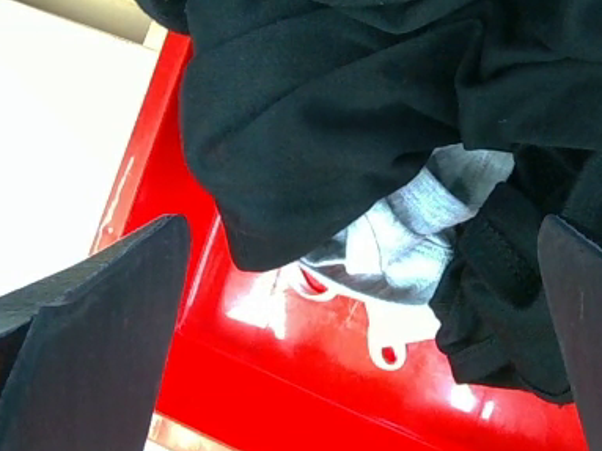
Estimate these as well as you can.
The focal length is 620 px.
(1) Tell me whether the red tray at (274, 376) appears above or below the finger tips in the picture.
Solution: below
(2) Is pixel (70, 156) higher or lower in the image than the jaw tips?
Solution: higher
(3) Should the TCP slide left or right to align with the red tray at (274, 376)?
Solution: left
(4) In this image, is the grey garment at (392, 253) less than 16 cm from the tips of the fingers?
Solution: yes
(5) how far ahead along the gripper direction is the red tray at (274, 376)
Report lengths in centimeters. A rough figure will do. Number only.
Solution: 4
